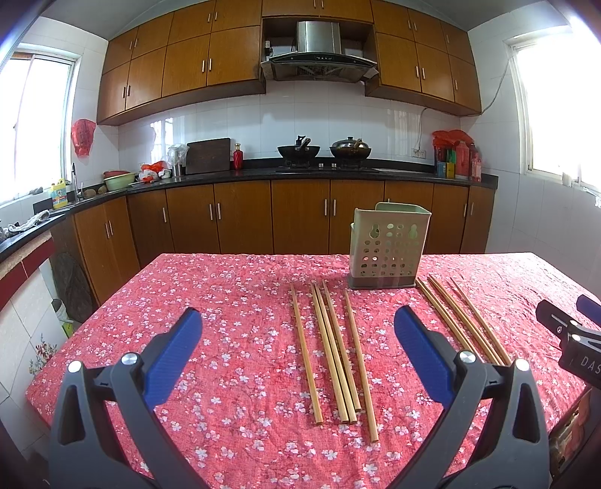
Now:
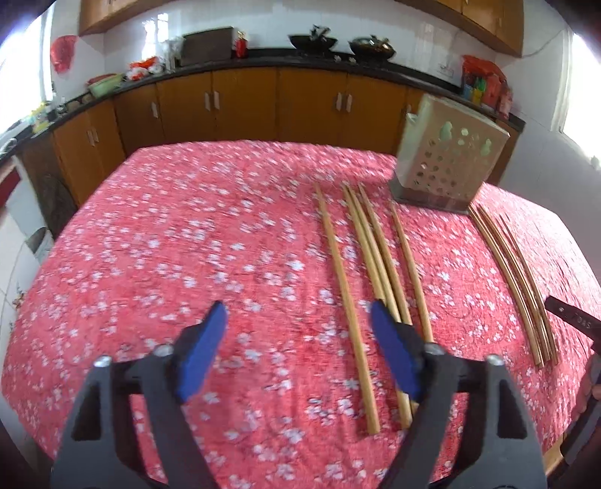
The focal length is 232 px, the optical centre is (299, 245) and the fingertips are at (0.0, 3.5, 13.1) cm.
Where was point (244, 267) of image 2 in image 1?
[241, 335]
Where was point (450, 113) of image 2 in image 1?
[375, 215]
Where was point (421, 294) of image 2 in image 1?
[358, 345]
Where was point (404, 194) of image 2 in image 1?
[355, 282]
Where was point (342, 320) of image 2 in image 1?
[301, 361]
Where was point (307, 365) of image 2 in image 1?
[276, 384]
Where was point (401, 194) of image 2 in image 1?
[353, 283]
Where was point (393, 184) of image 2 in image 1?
[349, 277]
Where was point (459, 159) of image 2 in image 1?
[392, 247]
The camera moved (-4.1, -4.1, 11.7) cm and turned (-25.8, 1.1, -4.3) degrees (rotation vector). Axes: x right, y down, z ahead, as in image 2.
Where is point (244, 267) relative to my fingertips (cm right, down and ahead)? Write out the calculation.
In image 1: (241, 335)
Lens distortion: too large to triangulate
Depth by eye: about 19.0 cm
Right of the camera = (x - centre x) * depth / focal length = (244 - 299) * 19.0 / 232 = -4.5 cm
Down from the camera = (y - centre y) * depth / focal length = (267 - 245) * 19.0 / 232 = 1.8 cm
From the fingertips = (right, down, depth) - fingertips = (-4.5, 1.8, 19.0) - (0.0, 3.5, 13.1) = (-4.5, -1.7, 5.9) cm
If I closed now, would that point be between the fingertips? no
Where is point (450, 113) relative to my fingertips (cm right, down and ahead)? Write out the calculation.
In image 1: (375, 215)
Lens distortion: too large to triangulate
Depth by eye: about 17.5 cm
Right of the camera: about 15.9 cm
Down from the camera: about -14.0 cm
From the fingertips = (right, down, depth) - fingertips = (15.9, -14.0, 17.5) - (0.0, 3.5, 13.1) = (15.9, -17.5, 4.4) cm
If I closed now, would that point be between the fingertips? no
